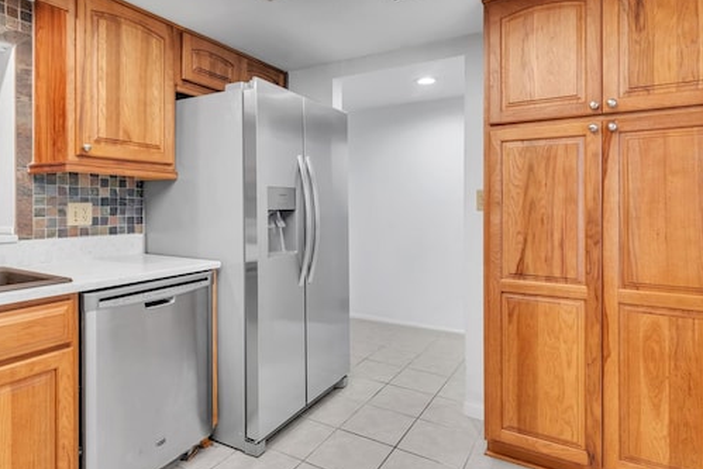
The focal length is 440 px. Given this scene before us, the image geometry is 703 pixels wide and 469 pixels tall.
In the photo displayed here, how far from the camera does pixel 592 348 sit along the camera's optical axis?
1934 millimetres

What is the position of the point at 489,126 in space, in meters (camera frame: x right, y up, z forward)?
(0.65, 0.52, 2.08)

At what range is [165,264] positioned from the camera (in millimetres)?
2028

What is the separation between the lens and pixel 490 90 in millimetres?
2063

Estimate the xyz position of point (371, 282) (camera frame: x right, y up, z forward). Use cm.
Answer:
(20, -50, 464)

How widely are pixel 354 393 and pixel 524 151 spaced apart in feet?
5.90

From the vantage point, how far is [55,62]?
6.01 feet

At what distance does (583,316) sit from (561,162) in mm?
672

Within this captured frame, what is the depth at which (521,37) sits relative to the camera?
6.52 feet

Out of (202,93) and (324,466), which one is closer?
(324,466)

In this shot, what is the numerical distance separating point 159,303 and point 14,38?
1374 millimetres

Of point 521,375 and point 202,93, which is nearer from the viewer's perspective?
point 521,375

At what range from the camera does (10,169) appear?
1902mm

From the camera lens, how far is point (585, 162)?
1.90 m

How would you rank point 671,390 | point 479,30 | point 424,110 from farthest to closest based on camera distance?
point 424,110
point 479,30
point 671,390

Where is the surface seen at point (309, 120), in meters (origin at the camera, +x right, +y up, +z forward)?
(-0.24, 0.64, 2.40)

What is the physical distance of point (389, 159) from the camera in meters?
4.42

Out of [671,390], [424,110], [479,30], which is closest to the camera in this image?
[671,390]

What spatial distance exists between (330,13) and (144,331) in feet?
5.73

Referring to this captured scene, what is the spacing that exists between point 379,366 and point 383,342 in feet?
1.91

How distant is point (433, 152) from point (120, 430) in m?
3.38

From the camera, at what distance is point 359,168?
4.58m

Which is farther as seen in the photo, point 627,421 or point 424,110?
point 424,110
